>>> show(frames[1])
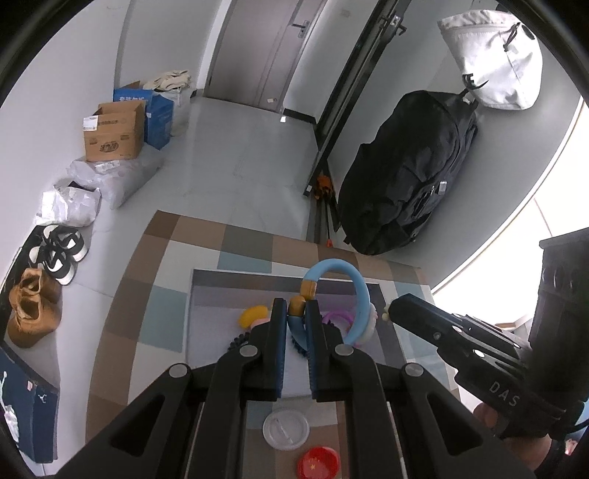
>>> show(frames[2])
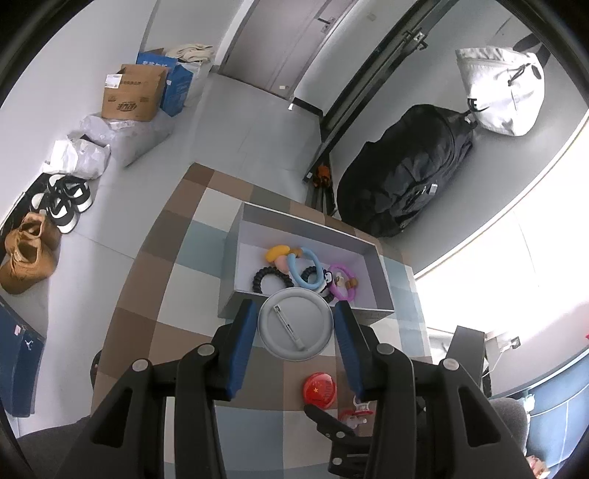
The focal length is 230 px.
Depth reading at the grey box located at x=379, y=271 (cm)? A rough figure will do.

27 cm

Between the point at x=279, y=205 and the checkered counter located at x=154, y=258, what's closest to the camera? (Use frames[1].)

the checkered counter located at x=154, y=258

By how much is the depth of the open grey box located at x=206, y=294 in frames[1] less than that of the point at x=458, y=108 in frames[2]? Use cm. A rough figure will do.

28 cm

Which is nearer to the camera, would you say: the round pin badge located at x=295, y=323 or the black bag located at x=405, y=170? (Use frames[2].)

the round pin badge

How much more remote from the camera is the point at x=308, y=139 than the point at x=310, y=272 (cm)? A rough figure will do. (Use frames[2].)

134 cm

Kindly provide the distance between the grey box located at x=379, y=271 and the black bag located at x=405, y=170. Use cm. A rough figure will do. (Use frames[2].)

33 cm

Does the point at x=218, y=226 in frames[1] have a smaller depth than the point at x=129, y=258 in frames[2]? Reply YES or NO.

YES

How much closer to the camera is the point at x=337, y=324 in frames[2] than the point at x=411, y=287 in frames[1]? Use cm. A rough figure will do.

22 cm

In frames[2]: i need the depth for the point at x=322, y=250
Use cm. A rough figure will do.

28 cm

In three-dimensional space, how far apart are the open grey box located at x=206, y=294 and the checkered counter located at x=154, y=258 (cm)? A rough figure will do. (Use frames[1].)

9 cm

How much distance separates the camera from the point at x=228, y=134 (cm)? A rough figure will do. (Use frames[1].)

138 cm

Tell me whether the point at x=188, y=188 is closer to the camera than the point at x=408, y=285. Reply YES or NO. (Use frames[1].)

NO

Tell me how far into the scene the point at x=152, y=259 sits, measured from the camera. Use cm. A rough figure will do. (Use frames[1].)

21 cm

